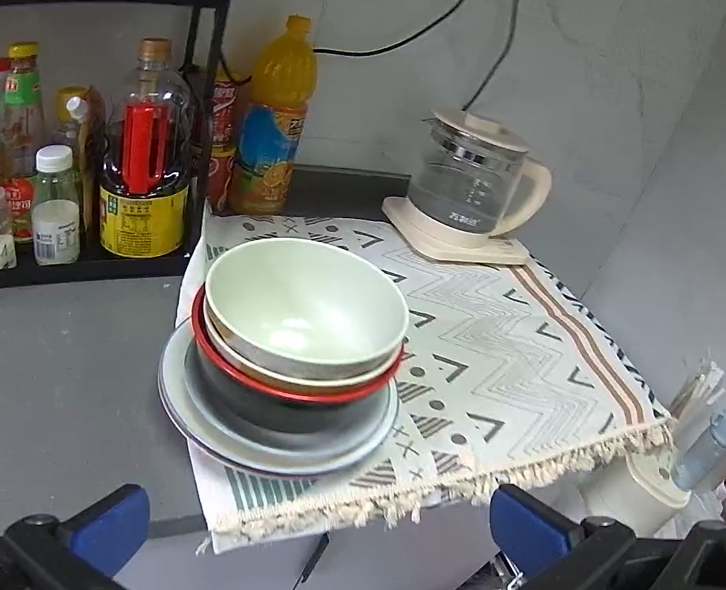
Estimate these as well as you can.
Depth reading at the patterned cloth at x=508, y=346?
Approx. 61.4 cm.

For the log: distance between the orange juice bottle at x=275, y=123 and the patterned cloth at x=508, y=346?
Approx. 39.0 cm.

I'd like to know which is nearer the camera: the orange juice bottle at x=275, y=123 or the red-rimmed black bowl at x=300, y=409.
The red-rimmed black bowl.

I want to know how far the pale green bowl at x=307, y=308 is from the camera.
Approx. 42.5 cm.

Is the camera closer to the black rack at x=74, y=270 than to point x=266, y=97?
Yes.

If I'm looking through this camera, how far away is point x=223, y=72?
Approx. 57.7 cm.

How long would a straight line from the black rack at x=74, y=270 to the red-rimmed black bowl at x=300, y=409 be?
Approx. 31.1 cm.

